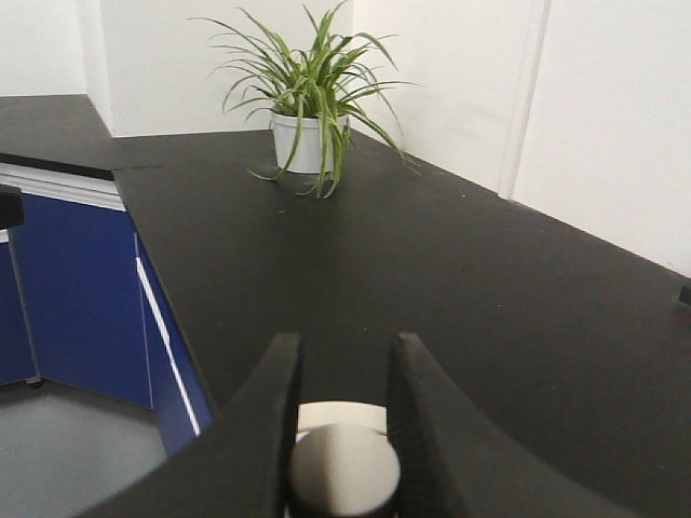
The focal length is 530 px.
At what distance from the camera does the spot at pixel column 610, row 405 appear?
Approx. 55.0 centimetres.
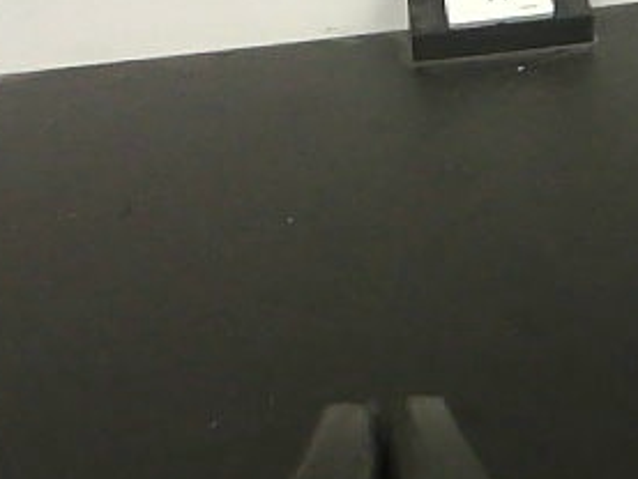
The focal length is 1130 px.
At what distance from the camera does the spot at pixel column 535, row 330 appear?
Approx. 55.1 centimetres.
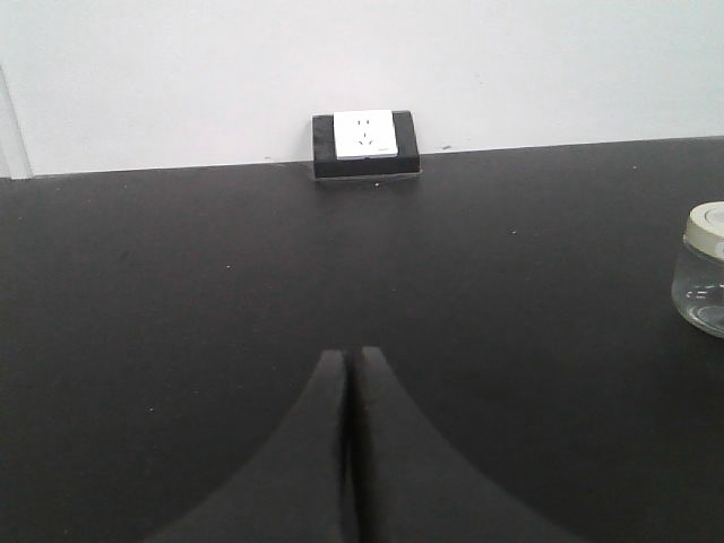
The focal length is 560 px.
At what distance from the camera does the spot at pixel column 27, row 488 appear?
Approx. 30.7 centimetres.
